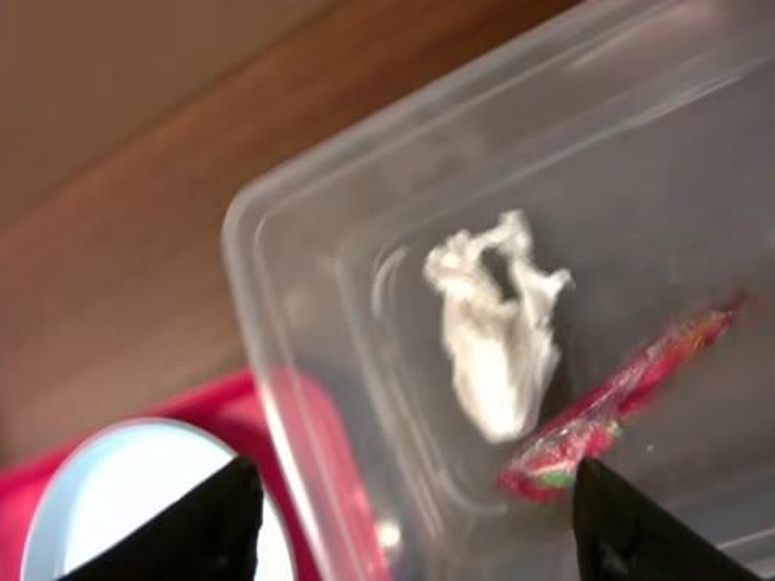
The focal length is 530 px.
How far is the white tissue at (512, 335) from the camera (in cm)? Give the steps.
Physical span: about 9.4 cm
Endpoints: (485, 233), (535, 420)
Span in the image = sqrt((535 - 485)^2 + (420 - 233)^2) = 194 px
Distance from the camera = focal length * physical span / span in the image = 530 * 9.4 / 194 = 25.7 cm
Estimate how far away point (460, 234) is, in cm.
26.7
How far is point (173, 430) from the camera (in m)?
0.297
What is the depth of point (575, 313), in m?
0.264
